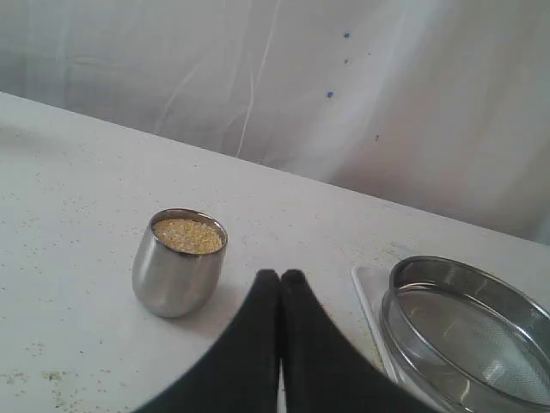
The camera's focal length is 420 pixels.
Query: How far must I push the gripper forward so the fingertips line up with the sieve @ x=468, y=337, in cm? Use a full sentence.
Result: The forward distance from the fingertips along the approach axis to the sieve @ x=468, y=337 is 29.5 centimetres.
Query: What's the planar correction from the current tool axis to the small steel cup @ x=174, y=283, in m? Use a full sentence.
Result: The sideways and vertical offset from the gripper's axis to the small steel cup @ x=174, y=283 is 0.078 metres left and 0.113 metres down.
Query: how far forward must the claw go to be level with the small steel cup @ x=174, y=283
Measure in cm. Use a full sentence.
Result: The forward distance from the fingertips along the approach axis to the small steel cup @ x=174, y=283 is 18.1 centimetres.
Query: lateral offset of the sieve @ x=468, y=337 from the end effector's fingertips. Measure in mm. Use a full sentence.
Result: Compared with the fingertips, the sieve @ x=468, y=337 sits off to the side by 220 millimetres right.
